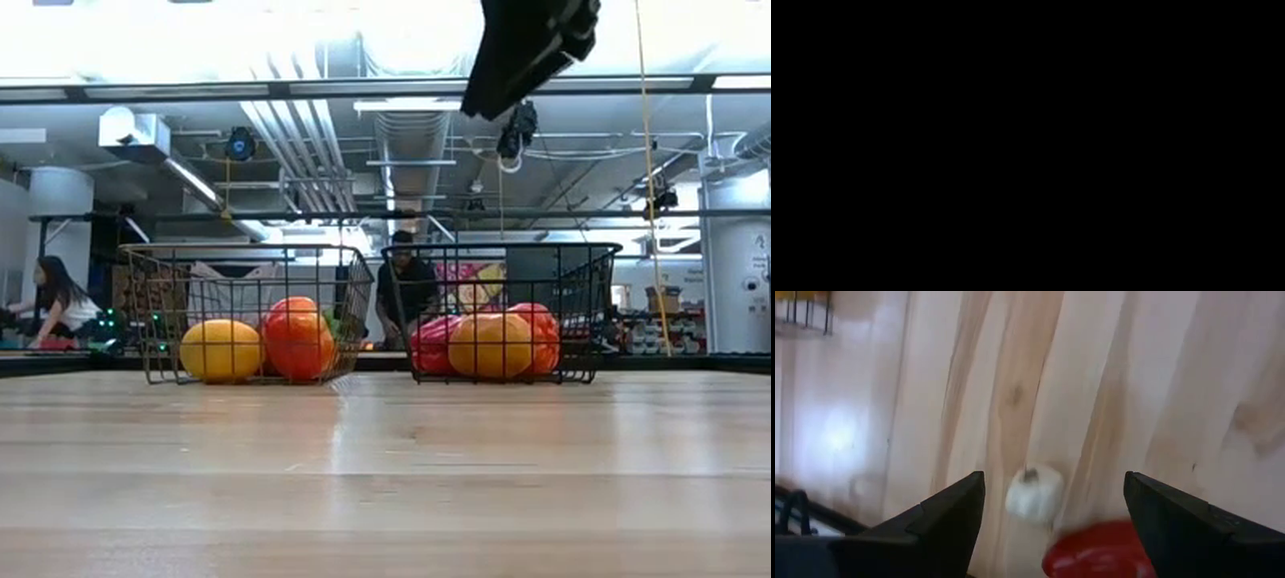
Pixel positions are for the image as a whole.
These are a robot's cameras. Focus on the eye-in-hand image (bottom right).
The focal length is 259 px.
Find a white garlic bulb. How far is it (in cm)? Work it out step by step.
Location: (1034, 493)
Edge pixels: (1011, 482), (1061, 504)
Apparent size = √((1061 - 1011)² + (504 - 482)²) = 55 px
Actual size ≈ 3.9 cm
Distance = focal length × actual size / apparent size = 259 × 3.9 / 55 = 18.4 cm
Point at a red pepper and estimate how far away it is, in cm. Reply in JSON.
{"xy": [1097, 550], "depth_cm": 18.4}
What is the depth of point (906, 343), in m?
0.239
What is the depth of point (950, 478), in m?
0.245
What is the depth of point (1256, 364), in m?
0.163
